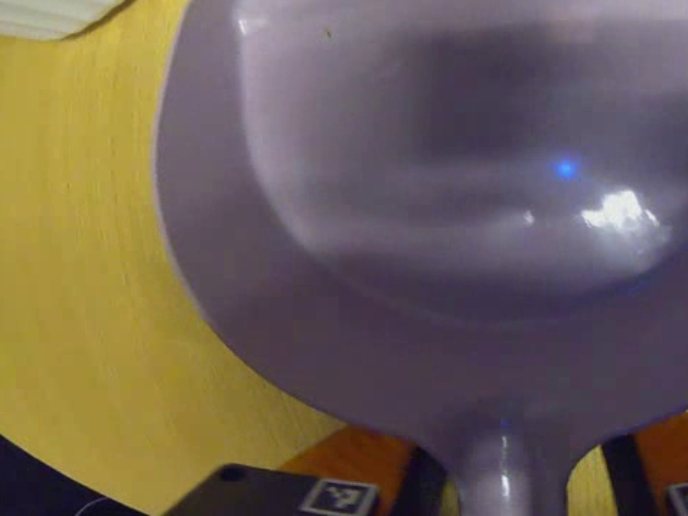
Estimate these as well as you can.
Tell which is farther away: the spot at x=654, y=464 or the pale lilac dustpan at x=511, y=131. the pale lilac dustpan at x=511, y=131
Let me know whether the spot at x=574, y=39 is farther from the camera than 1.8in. yes
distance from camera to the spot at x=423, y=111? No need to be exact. 5in
